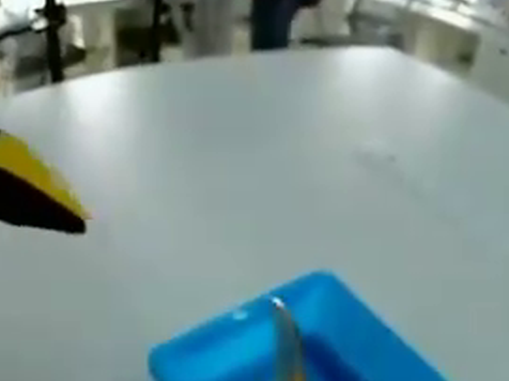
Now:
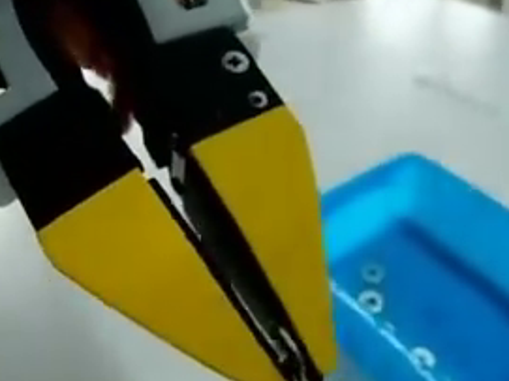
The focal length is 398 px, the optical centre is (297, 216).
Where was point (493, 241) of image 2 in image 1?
[396, 379]
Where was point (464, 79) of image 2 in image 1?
[411, 161]
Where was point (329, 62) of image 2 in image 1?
[272, 127]
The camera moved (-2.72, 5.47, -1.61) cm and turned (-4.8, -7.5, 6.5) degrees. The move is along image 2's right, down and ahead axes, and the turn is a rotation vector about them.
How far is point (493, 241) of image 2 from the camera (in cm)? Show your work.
In image 1: (396, 379)
Lens distortion: too large to triangulate
Estimated depth ≈ 23.1 cm
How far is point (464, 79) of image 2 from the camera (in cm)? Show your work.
In image 1: (411, 161)
Lens distortion: too large to triangulate
Estimated depth ≈ 49.4 cm
